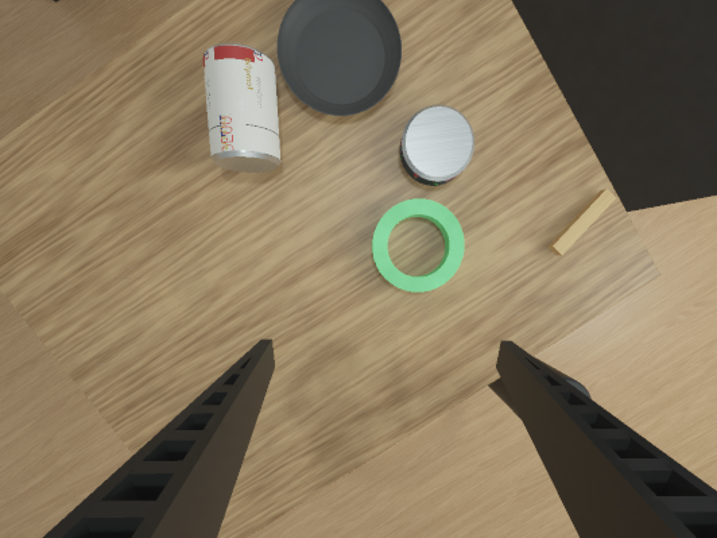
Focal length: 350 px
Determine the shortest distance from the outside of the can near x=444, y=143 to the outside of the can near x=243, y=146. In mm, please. approximately 140 millimeters
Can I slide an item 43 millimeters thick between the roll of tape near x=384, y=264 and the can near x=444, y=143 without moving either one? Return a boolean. false
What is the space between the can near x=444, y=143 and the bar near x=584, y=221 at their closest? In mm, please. approximately 149 millimeters
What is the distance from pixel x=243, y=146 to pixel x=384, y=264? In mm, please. approximately 199 millimeters
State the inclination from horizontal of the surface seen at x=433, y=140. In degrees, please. approximately 0°
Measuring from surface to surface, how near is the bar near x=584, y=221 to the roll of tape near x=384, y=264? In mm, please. approximately 116 millimeters
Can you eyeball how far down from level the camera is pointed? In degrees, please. approximately 88°
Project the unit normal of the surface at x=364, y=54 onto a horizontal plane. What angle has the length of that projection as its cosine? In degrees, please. approximately 90°
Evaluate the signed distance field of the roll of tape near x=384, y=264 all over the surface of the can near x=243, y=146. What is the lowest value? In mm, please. approximately 132 millimeters
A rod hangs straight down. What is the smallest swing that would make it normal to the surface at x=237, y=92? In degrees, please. approximately 11°
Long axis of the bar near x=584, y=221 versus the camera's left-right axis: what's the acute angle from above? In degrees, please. approximately 48°
